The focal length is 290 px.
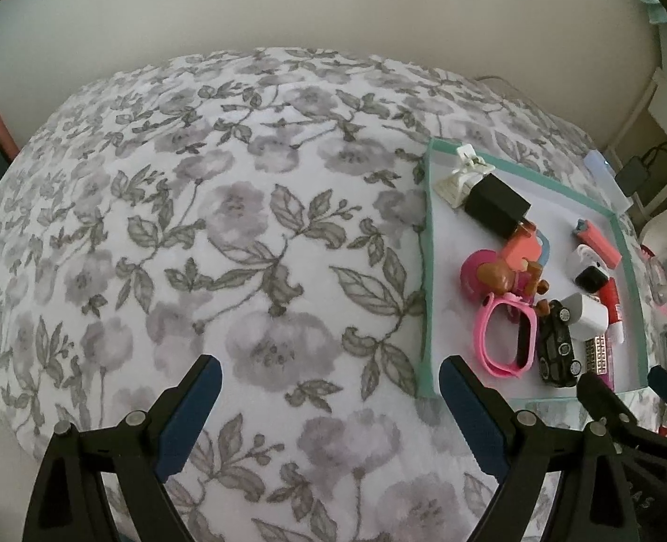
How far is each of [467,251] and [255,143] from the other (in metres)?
0.239

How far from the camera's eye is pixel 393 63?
0.392 meters

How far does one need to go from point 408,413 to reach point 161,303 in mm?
206

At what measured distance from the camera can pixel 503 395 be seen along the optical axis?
182 mm

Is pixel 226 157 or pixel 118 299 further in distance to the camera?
pixel 226 157

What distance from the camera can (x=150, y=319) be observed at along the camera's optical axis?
7.74 inches

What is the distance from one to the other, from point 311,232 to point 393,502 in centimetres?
21.8

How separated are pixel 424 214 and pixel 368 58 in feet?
1.127

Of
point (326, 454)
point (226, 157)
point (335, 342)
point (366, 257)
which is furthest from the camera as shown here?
point (226, 157)

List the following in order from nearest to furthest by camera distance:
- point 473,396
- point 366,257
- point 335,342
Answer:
point 473,396 < point 335,342 < point 366,257

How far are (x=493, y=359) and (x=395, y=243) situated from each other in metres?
0.124

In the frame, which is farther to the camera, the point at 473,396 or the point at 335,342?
the point at 335,342

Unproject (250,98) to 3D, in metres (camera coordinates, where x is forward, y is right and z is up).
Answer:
(0.326, -0.110, 0.232)

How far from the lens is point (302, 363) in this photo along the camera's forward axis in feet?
0.628

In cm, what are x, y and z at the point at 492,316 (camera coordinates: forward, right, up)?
(20.8, 12.9, -3.6)

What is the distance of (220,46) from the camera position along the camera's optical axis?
1.387 feet

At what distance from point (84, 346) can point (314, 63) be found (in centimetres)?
48.7

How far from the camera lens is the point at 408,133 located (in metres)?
0.300

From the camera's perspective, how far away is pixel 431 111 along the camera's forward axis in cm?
32.6

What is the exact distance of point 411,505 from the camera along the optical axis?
0.147 m

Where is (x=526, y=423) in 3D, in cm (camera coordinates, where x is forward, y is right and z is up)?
(6.1, 5.6, -4.3)

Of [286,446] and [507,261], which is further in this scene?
[507,261]

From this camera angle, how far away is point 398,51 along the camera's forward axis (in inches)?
16.04
